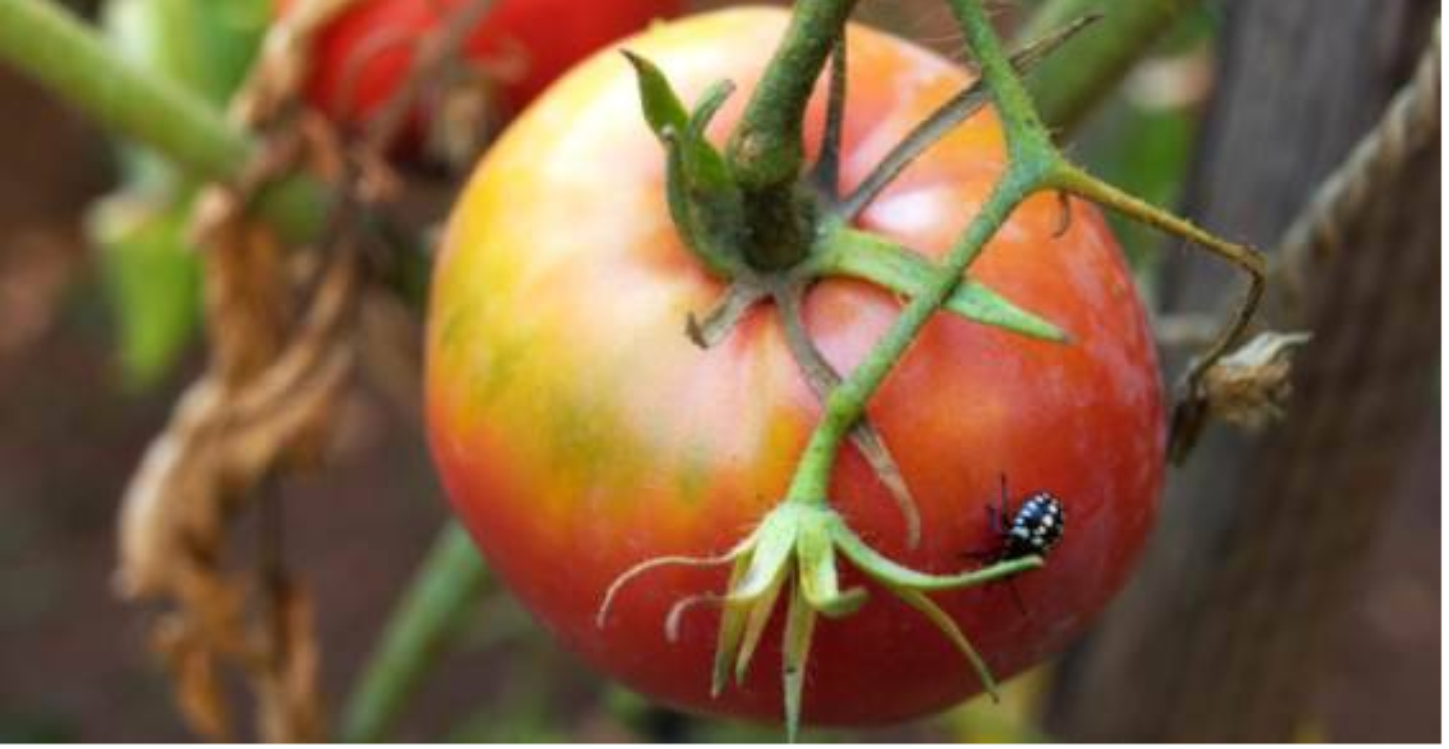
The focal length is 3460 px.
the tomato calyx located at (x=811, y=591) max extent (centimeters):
4
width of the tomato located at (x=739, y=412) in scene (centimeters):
8
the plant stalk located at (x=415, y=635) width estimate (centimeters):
1
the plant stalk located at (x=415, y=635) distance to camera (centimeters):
53
